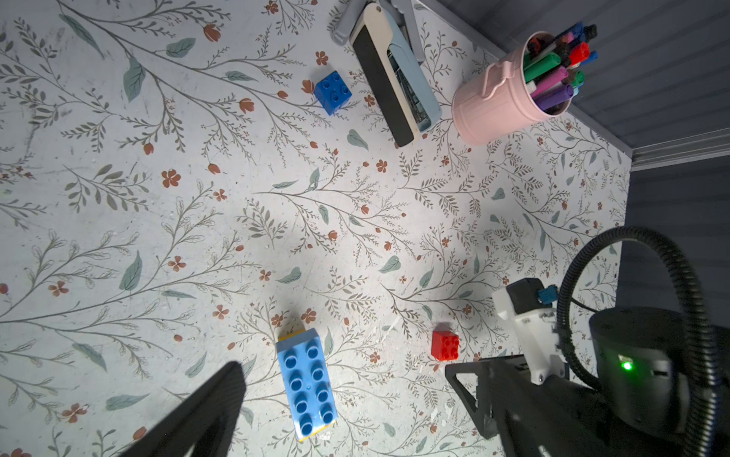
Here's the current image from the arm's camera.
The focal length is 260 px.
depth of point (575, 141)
50.8 cm
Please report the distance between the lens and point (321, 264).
31.1 cm
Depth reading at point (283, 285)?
29.3 cm
